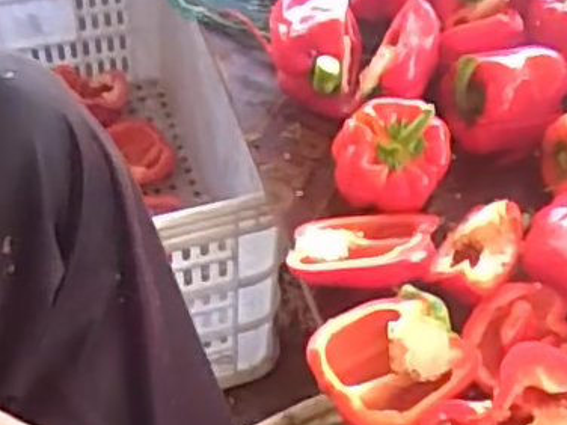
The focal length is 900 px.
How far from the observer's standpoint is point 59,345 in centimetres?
44.4

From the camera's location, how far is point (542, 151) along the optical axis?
68.0 centimetres

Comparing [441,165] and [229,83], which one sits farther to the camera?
[229,83]

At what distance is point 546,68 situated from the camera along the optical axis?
68.5cm

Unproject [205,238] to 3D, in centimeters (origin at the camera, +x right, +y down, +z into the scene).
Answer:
(-6.5, 2.1, 76.7)

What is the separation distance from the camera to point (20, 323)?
43.1 centimetres

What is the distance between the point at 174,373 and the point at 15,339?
12.2cm

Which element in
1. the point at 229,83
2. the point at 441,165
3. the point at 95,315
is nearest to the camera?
the point at 95,315

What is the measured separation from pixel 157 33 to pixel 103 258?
0.792 meters

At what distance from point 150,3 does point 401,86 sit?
23.25 inches

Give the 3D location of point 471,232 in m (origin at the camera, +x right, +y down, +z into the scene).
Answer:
(0.129, 0.014, 0.620)

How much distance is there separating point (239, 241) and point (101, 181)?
1.167 feet

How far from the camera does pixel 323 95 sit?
0.698 m

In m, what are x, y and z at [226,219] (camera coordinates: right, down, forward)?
(-0.046, 0.005, 0.750)

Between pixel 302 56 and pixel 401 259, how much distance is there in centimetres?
18.6

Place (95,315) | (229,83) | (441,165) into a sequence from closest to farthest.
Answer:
(95,315) < (441,165) < (229,83)

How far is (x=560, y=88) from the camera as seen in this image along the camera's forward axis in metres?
0.694

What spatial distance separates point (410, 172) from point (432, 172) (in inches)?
0.81

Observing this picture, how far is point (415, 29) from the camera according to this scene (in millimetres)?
679

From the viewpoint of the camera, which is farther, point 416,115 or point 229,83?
point 229,83

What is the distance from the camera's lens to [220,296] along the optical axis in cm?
85.0

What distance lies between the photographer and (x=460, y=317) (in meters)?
0.613
